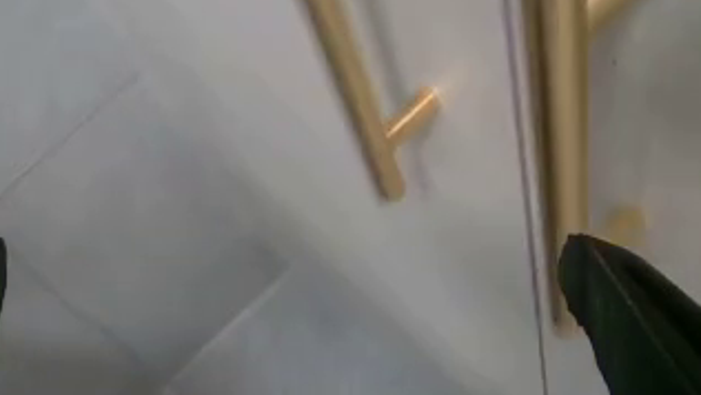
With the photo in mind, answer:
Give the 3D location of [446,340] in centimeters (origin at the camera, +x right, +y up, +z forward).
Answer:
(6.8, -10.4, 53.8)

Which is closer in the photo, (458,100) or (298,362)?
(458,100)

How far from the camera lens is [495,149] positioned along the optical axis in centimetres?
27.0

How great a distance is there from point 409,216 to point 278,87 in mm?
101

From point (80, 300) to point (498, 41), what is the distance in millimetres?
635

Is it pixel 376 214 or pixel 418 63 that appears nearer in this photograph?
pixel 418 63

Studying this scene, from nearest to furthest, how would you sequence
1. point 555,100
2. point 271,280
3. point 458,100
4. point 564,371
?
point 555,100
point 458,100
point 564,371
point 271,280

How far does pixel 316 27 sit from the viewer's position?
22.3 cm

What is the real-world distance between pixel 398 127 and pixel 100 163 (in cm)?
47.2

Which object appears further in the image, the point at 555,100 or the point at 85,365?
the point at 85,365

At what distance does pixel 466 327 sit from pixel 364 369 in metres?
0.404

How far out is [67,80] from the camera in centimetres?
60.2

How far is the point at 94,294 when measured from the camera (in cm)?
74.9

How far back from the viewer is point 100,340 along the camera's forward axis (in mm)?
791

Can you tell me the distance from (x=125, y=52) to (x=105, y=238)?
0.667 ft

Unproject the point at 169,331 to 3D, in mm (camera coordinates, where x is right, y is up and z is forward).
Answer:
(-222, -164, 862)

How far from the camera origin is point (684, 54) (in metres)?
0.175

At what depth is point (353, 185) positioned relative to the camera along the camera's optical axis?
1.433ft

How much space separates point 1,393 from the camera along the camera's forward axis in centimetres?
73.2

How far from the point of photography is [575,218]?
20.2 centimetres

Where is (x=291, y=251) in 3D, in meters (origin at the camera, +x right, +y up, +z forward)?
(-0.067, -0.060, 0.804)

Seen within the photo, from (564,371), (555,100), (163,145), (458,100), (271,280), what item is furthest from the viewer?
(271,280)

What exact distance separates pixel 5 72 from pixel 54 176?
0.384ft
